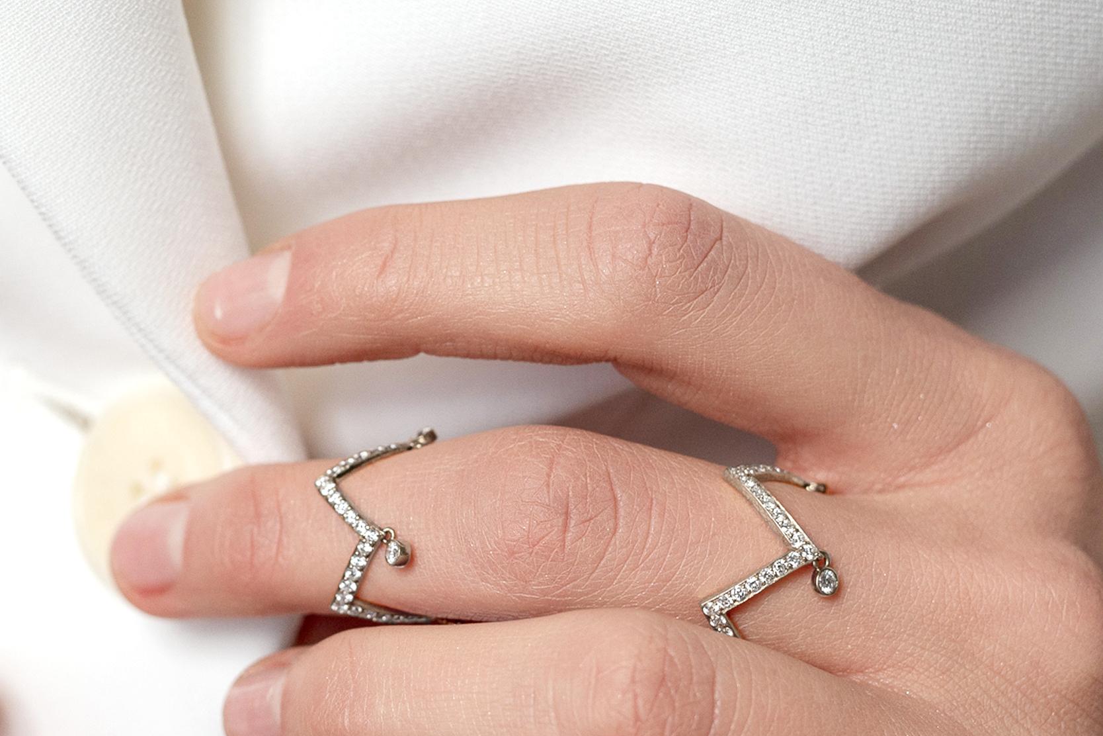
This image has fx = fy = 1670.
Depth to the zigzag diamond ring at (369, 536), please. Roughly 0.155 meters.
